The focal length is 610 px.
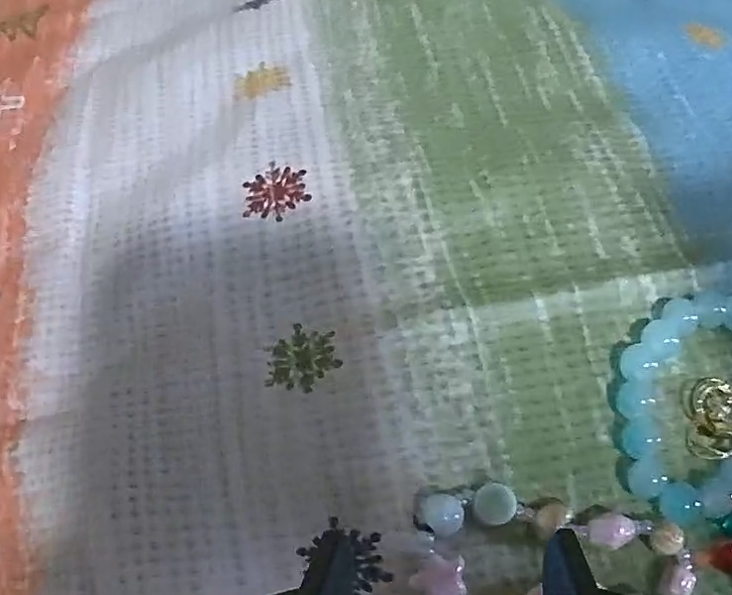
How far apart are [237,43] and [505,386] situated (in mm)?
183

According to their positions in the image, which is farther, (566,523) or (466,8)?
(466,8)

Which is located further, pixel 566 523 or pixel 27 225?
pixel 27 225

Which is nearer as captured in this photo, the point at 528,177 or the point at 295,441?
the point at 295,441

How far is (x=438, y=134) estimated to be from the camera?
8.20 inches

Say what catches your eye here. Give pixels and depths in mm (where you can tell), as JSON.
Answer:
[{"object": "pastel shell-and-pearl bracelet", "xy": [533, 563]}, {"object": "pale blue bead bracelet", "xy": [709, 422]}, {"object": "striped cloth", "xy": [197, 262], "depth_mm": 187}]

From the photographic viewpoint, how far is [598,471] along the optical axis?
0.148 meters

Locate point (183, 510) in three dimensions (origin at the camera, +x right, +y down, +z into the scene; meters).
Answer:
(-0.049, 0.054, 0.148)

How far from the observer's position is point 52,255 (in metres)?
0.192

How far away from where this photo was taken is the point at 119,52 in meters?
0.249

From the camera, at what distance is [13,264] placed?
0.192 meters

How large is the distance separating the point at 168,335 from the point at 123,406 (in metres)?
0.025

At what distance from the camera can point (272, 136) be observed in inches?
8.33

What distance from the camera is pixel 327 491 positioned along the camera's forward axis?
150 mm

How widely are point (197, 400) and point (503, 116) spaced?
0.466 ft

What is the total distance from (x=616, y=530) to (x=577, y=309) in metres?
0.065

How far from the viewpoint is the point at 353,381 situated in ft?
0.540

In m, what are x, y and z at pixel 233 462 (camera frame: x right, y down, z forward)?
(-0.036, 0.042, 0.155)
